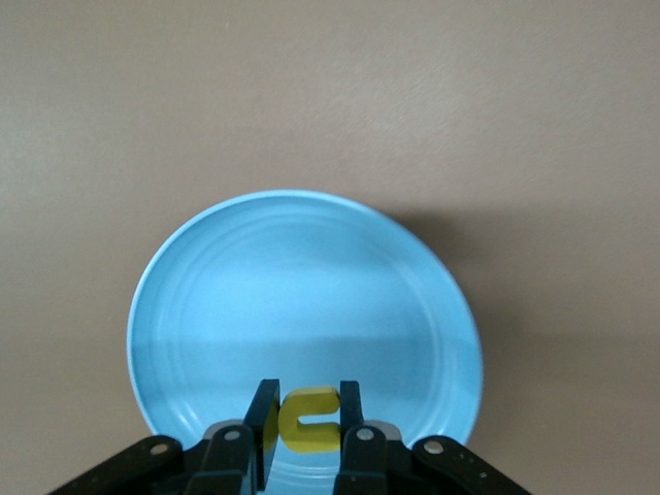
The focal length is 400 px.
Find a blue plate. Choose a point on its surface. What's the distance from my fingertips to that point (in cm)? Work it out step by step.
Where the fingertips would meet: pixel (308, 403), depth ≈ 16.4 cm
Blue plate: pixel (301, 288), depth ≈ 22.2 cm
Forward = object depth - fingertip depth = 22.2 - 16.4 = 5.8 cm
Right of the fingertips ≈ -0.7 cm
Down from the fingertips ≈ -4.2 cm
Straight-line distance = √(forward² + right² + down²) = √(5.8² + (-0.7)² + (-4.2)²) = 7.2 cm
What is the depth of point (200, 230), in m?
0.213
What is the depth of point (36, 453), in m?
0.278
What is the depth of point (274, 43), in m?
0.206
